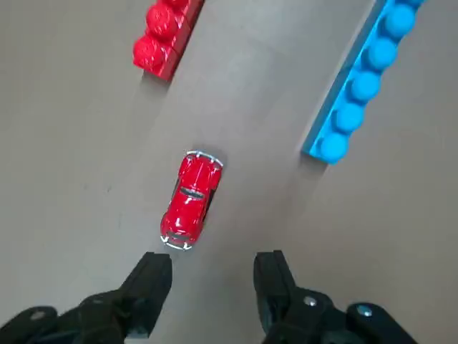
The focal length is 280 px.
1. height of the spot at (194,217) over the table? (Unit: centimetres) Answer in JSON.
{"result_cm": 3.7}
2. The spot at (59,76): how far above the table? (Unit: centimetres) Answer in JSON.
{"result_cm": 0.0}
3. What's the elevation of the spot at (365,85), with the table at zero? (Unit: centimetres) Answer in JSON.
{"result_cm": 6.5}
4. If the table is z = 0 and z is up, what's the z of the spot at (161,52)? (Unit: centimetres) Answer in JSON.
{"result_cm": 4.5}
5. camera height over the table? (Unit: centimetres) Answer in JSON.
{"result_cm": 32.7}
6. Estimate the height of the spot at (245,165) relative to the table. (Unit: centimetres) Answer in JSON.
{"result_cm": 0.0}
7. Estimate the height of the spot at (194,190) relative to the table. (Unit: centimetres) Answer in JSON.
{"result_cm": 3.8}
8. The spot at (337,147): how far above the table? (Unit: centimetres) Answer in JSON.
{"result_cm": 5.5}
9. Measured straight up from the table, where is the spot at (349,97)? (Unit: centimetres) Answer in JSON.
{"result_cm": 5.5}
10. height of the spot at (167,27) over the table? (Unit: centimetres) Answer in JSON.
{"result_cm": 5.4}
